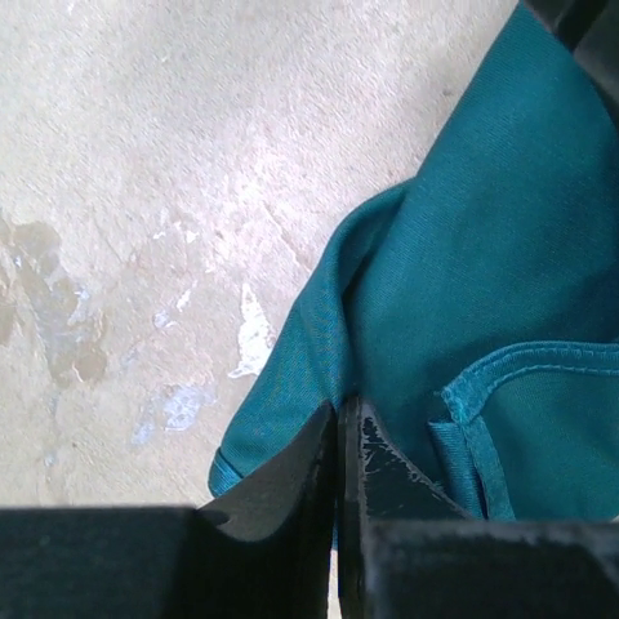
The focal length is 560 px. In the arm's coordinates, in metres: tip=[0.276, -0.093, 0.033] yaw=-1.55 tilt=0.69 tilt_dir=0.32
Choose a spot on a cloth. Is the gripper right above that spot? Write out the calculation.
Cloth: pixel (470, 312)
Where the gripper would land: (359, 395)
Gap right in the picture ≈ 0.030 m
Gap up in the picture ≈ 0.025 m
Picture right, in the arm's axes = (cos(yaw), sin(yaw)) = (cos(-1.55), sin(-1.55)) = (0.021, -1.000)
Picture up, in the arm's axes = (-sin(yaw), cos(yaw)) = (1.000, 0.021)
Move = gap right × picture right + gap up × picture up = 0.030 × (0.021, -1.000) + 0.025 × (1.000, 0.021) = (0.026, -0.029) m
Goal = tip + move = (0.276, -0.093) + (0.026, -0.029) = (0.302, -0.122) m
Length of the move = √(0.026² + (-0.029)²) = 0.039 m
Lined up (within 0.02 m)? 0.039 ≥ 0.02, so no
